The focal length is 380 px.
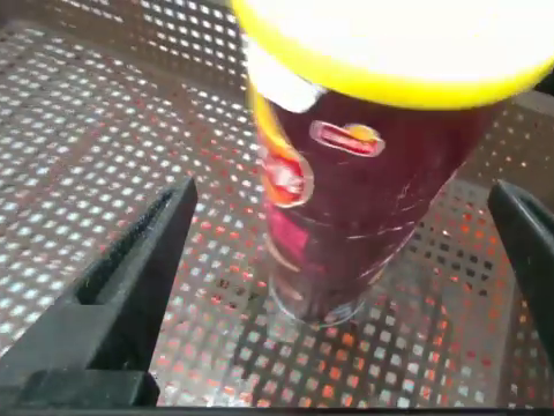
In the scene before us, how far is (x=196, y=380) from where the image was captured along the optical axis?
0.804 ft

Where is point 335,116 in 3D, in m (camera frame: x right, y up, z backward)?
(0.014, 0.022, -0.088)

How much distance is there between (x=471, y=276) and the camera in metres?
0.267

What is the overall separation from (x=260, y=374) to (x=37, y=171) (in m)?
0.227

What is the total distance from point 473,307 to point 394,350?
0.067 metres

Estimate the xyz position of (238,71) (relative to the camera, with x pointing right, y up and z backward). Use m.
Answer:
(-0.031, 0.116, -0.324)

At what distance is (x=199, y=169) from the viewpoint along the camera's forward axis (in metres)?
0.311

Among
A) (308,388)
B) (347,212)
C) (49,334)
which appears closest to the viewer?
(49,334)

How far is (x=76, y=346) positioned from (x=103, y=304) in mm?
13

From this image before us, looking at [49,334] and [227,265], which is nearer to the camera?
[49,334]

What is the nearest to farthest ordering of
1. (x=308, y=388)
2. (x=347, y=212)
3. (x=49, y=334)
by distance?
1. (x=49, y=334)
2. (x=347, y=212)
3. (x=308, y=388)

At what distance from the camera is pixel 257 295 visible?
0.269 m

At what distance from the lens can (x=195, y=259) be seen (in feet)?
0.926

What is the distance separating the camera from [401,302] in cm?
26.2

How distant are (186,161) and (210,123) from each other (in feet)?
0.138

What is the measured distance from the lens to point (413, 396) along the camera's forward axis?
0.760ft

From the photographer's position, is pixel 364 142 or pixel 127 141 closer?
pixel 364 142

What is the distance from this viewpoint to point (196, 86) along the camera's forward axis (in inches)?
13.56

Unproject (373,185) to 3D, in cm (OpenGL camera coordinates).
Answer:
(2.8, 0.6, -10.5)

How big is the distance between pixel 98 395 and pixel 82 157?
0.924 feet

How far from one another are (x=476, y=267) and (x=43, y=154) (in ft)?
1.124

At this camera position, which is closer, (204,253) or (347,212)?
(347,212)

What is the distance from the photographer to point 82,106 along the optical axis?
1.093 ft
